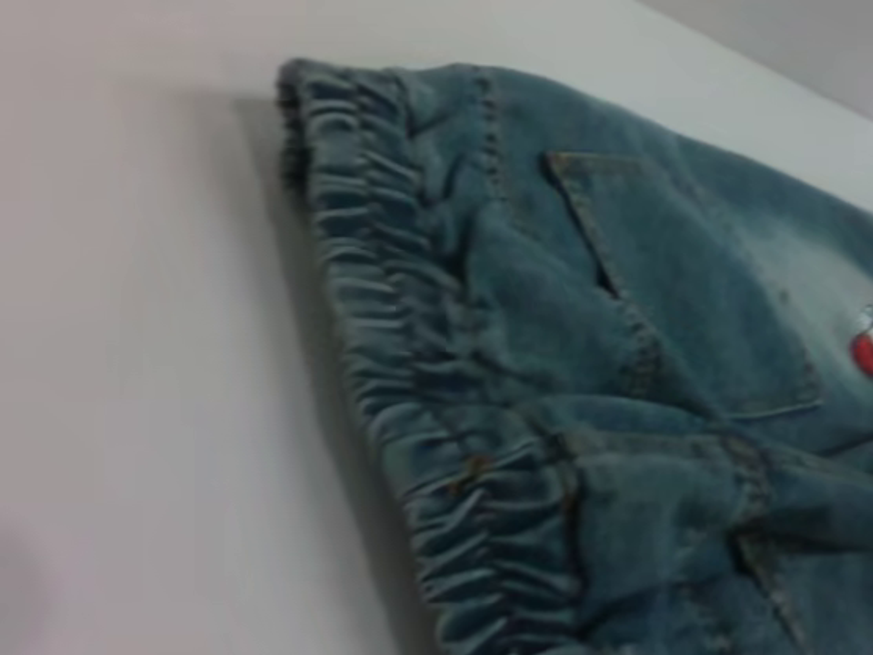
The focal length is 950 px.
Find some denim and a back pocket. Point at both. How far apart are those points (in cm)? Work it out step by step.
Denim: pixel (672, 391), depth ≈ 33.8 cm
Back pocket: pixel (672, 263), depth ≈ 39.6 cm
Offset in the image plane ≈ 5.4 cm
Depth offset = 39.6 − 33.8 = 5.8 cm
Distance = √(offset in the image plane² + depth offset²) = √(5.4² + 5.8²) = 7.9 cm
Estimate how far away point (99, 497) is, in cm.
21.4
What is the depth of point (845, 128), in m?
0.68
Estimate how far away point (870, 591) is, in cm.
38.2
